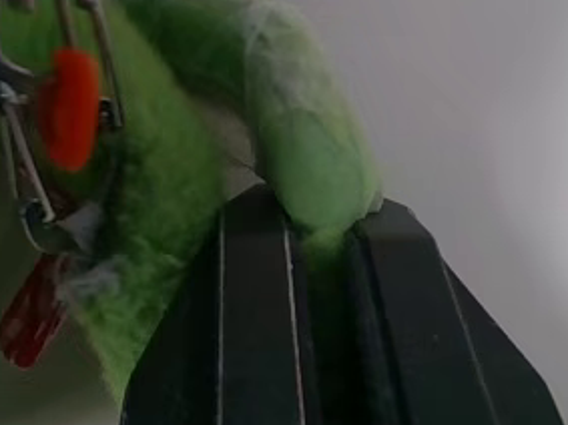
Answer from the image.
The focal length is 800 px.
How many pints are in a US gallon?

There are 8 pints in a US gallon.

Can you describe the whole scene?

Two black gripper fingers come up from the bottom of the view and pinch a soft green object. To the left are more green fuzzy material, some metal clasps, an orange piece and a dark red piece. The background is a plain, pale grey surface, and the image is dim and blurry.

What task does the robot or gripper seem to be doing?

It seems to be picking up or holding a soft green item.

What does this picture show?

A dark gripper is closed around part of a fuzzy green object, with metal clasps and red and orange pieces beside it.

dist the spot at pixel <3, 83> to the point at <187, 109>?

20 mm

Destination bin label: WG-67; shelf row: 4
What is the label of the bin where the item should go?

WG-67

